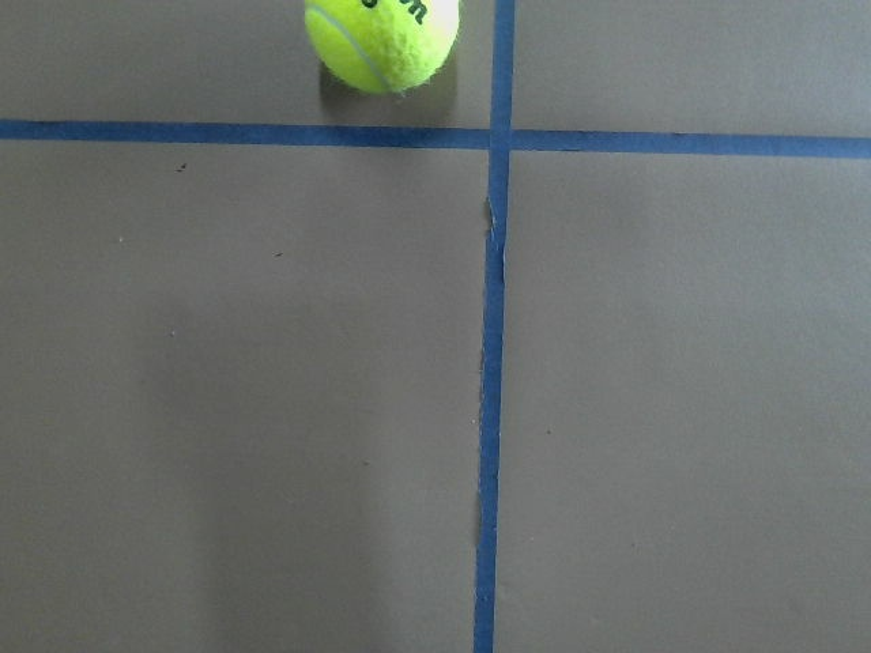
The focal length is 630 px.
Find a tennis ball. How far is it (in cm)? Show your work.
Location: (383, 46)
Opposite edges: (315, 46), (451, 46)
Apparent span = 451 - 315 = 136 px
Physical span ~ 5.9 cm
Depth = focal length * physical span / apparent span = 630 * 5.9 / 136 = 27.3 cm
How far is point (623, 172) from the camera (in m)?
0.315
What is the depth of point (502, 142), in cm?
31.5
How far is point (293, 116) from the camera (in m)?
0.317
